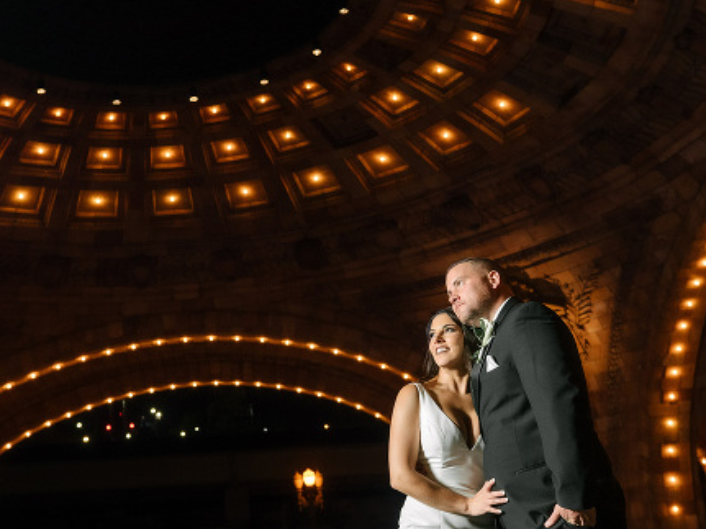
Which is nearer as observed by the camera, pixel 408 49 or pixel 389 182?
pixel 408 49

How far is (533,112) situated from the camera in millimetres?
19787

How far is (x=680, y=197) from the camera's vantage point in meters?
19.3

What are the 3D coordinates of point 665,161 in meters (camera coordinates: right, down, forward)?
(6.31, -2.09, 19.22)

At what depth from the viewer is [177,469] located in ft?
106

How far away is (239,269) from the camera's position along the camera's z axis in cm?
2366

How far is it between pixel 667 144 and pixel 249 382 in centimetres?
1193

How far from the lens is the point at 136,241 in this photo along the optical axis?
23.4 meters

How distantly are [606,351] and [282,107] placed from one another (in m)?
8.85

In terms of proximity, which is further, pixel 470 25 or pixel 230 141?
pixel 230 141

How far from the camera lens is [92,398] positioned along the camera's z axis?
24.4 m

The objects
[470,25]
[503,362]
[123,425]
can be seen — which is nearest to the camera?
[503,362]

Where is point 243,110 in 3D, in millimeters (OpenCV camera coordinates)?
(-2389, -3354, 20561)

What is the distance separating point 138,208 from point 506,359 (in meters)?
19.6

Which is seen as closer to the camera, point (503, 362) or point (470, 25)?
point (503, 362)

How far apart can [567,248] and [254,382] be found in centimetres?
882

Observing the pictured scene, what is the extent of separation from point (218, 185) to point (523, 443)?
18.9m

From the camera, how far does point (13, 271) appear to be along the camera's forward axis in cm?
2273

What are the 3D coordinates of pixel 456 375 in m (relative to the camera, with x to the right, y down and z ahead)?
(0.58, 0.63, 5.43)

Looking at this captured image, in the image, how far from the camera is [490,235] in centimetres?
2189

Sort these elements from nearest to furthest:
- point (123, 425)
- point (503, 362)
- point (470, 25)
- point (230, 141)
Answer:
point (503, 362) < point (470, 25) < point (230, 141) < point (123, 425)

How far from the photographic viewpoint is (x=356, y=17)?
17.7 metres

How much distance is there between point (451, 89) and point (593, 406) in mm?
7592
